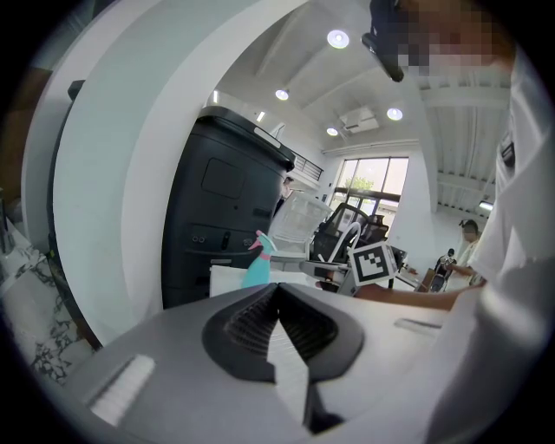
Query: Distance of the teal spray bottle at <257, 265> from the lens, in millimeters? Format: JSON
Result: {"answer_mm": 381}
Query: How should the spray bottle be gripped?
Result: Around its body, avoiding the trigger
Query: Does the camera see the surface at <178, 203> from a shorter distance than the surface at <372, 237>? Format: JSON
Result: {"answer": true}
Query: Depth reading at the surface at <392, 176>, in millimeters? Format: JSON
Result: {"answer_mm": 3905}
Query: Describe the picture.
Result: A wide-angle gripper view shows a pale tabletop with a teal spray bottle and a black-and-white marker cube, with a large black case, chairs and people in a bright room behind.
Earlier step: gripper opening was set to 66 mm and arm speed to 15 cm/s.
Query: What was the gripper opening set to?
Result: The gripper opening was set to 66 mm.
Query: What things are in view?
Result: Spray bottle, marker cube, black case, chairs, people, table
